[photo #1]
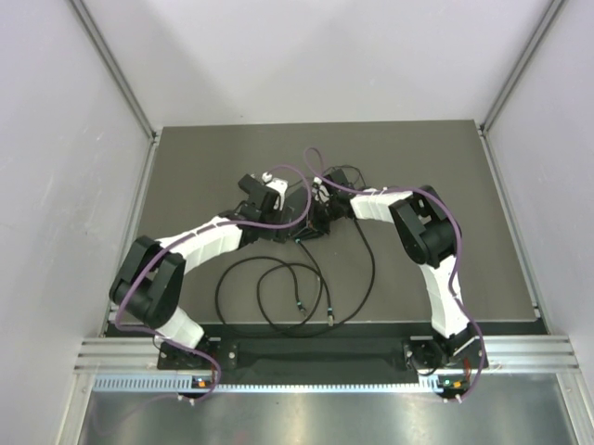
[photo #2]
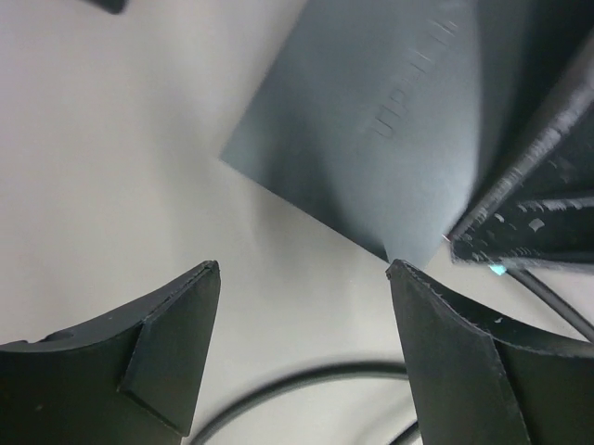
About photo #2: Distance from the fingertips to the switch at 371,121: 6.7 cm.
